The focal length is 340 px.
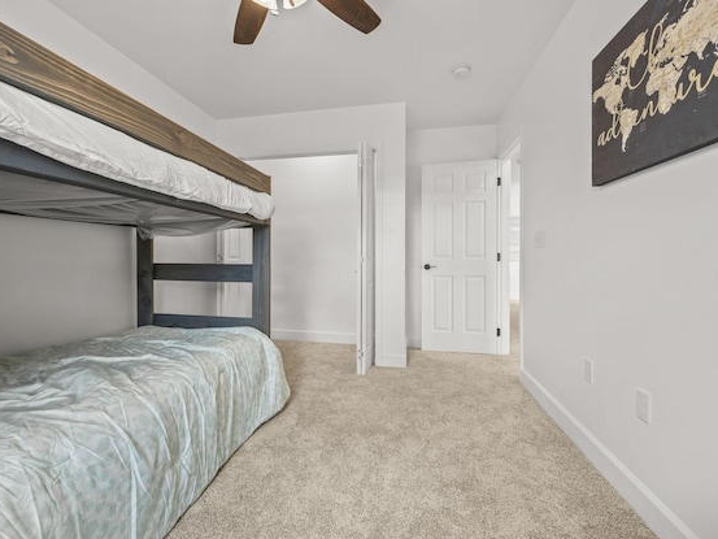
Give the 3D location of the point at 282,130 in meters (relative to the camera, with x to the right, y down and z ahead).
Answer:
(-0.76, -1.35, 3.22)

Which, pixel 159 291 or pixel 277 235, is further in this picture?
pixel 277 235

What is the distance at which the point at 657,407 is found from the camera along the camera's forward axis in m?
1.26

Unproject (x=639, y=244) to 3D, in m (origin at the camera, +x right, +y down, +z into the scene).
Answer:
(1.06, -0.09, 1.36)

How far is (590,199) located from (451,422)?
140cm

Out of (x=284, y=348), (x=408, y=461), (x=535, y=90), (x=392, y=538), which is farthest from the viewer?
(x=284, y=348)

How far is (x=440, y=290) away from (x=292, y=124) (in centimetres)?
224

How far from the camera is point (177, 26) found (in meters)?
1.97

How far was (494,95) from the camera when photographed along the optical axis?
2.92m

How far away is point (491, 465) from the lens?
5.21 feet

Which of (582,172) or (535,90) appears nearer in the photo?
(582,172)

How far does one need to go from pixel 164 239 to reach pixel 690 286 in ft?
10.6

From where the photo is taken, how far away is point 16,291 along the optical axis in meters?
1.63

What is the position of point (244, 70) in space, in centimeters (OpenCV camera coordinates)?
(-87, -149, 246)

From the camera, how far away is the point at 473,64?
2.46 meters

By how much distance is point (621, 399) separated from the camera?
4.84 feet

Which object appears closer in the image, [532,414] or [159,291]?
[532,414]

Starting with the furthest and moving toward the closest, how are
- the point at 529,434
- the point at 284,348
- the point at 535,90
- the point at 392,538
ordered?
the point at 284,348
the point at 535,90
the point at 529,434
the point at 392,538

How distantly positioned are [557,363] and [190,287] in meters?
2.99

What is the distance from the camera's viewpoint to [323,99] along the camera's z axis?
2.93 meters

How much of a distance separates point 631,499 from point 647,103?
1.48 meters

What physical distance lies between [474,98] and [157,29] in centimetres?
244

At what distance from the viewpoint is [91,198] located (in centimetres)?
116
